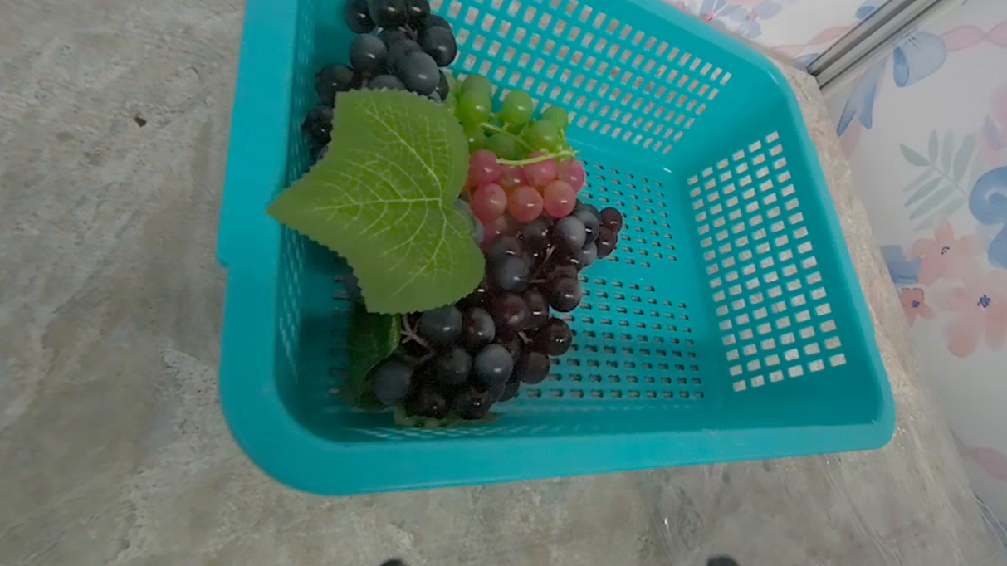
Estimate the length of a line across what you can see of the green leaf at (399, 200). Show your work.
Physical size ≈ 6.9 cm
Edge pixels: (332, 138), (481, 277)
Size in pixels = √((481 − 332)² + (277 − 138)²) = 204 px
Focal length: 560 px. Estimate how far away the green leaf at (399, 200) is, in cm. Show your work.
Depth = focal length × physical size / size in pixels = 560 × 6.9 / 204 = 18.9 cm
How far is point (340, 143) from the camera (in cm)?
18.2
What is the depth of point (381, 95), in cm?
19.3
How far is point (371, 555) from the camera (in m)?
0.247
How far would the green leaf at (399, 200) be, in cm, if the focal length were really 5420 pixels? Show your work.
Depth = focal length × physical size / size in pixels = 5420 × 6.9 / 204 = 183.3 cm
